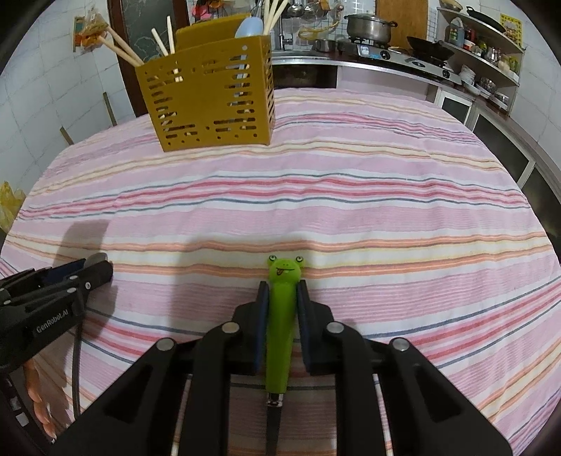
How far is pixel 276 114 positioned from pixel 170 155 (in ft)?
0.516

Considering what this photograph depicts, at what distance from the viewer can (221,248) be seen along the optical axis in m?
0.150

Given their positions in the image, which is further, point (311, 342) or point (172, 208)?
point (172, 208)

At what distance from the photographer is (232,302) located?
0.126 meters

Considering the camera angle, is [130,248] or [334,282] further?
[130,248]

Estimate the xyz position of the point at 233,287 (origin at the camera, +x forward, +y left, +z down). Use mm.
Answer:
(132, 30, 36)

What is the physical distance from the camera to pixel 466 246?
131 mm

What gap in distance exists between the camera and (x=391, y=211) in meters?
0.160

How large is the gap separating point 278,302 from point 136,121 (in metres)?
0.476

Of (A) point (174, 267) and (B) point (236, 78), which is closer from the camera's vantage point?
(A) point (174, 267)

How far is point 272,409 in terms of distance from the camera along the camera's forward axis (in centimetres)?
8.2

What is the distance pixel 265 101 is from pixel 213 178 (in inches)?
3.87

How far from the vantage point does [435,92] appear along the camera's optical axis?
29.58 inches

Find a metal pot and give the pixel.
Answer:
(368, 26)

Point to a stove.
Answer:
(396,56)

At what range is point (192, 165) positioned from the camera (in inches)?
8.45

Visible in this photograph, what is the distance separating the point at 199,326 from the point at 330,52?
1.430 metres

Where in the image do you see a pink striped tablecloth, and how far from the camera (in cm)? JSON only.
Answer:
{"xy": [350, 210], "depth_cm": 16.4}

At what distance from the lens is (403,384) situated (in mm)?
47

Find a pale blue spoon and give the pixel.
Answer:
(250,27)

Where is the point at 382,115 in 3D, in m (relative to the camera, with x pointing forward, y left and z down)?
(0.275, -0.157, -0.179)

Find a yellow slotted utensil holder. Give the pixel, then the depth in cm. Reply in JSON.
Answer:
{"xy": [210, 98], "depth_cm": 19.4}
